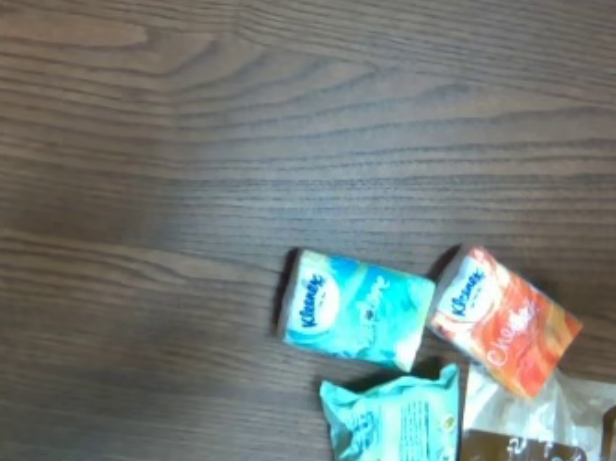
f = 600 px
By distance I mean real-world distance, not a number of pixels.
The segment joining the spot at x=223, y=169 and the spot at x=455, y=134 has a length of 5.4 in.
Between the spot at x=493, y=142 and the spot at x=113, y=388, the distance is 10.3 in.
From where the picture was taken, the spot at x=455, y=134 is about 14.2 in away.
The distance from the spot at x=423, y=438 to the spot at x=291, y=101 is 7.9 in.
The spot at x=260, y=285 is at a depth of 13.4 in.
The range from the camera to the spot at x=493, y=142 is 14.4 in.
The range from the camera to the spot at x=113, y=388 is 12.8 in.
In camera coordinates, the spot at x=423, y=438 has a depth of 13.1 in.
